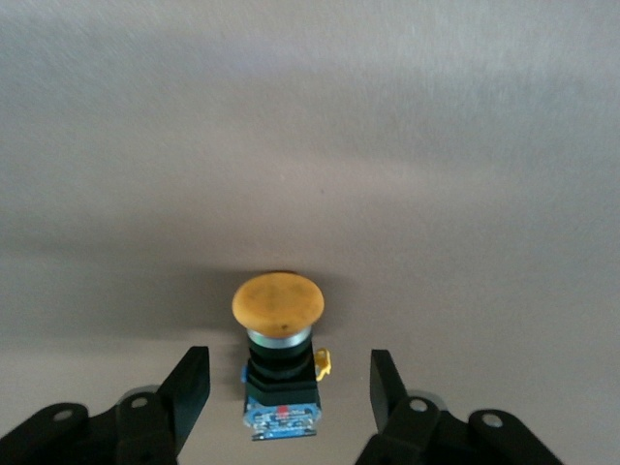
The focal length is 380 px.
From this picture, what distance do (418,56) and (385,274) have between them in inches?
3.74

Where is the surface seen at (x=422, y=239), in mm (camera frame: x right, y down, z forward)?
(51, 1, 174)

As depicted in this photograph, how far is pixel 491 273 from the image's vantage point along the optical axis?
18.6 centimetres

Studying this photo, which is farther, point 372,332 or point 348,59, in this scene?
point 372,332

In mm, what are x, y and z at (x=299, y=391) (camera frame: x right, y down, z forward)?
(-6, 70, 168)

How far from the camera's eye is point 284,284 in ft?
0.538

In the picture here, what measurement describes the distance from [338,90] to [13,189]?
13.5 centimetres

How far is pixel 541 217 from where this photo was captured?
6.90 inches

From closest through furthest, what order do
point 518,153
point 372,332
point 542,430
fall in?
point 518,153 < point 372,332 < point 542,430

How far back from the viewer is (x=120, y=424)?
10.1cm

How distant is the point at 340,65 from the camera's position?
0.462 feet

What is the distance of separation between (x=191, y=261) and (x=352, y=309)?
8.1 centimetres

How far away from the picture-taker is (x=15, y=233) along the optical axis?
0.512ft

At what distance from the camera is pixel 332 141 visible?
0.152m

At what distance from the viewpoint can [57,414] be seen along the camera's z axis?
0.102m

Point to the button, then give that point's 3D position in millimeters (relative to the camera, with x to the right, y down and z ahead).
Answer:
(278, 359), at (-15, 53, 162)

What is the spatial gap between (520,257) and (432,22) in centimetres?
11.6
